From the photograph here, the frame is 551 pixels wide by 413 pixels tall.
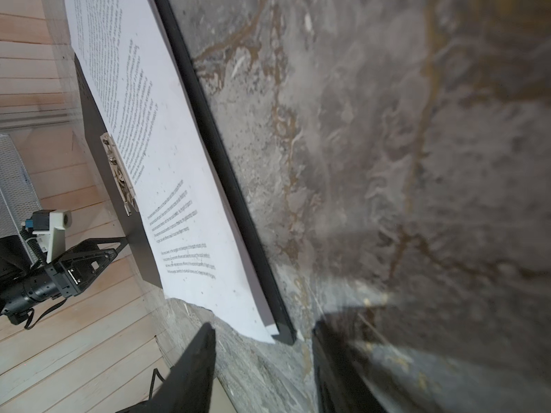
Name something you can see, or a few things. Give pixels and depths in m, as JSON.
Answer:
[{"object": "sheets", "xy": [262, 330], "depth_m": 0.122}]

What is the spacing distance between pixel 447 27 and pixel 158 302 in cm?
49.8

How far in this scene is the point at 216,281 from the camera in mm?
150

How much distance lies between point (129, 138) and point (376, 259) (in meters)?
0.220

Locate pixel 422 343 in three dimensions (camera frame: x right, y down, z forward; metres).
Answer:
(0.040, 0.035, 0.066)

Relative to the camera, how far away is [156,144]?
152 mm

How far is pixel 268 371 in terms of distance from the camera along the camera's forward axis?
15.1 cm

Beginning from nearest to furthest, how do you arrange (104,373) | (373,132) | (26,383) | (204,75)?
(373,132) → (204,75) → (26,383) → (104,373)

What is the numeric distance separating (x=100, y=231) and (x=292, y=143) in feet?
2.852

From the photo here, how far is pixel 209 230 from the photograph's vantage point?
0.131m

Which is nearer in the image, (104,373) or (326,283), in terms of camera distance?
(326,283)

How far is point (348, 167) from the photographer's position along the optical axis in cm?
6.5

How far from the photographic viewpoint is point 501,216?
1.81 inches

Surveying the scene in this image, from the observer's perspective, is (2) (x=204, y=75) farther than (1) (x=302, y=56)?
Yes

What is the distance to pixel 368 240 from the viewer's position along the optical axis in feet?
0.222

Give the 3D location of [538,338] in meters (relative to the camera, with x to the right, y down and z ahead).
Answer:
(0.051, 0.024, 0.048)

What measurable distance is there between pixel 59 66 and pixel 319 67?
0.619 m

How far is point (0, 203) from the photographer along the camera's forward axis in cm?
51.8
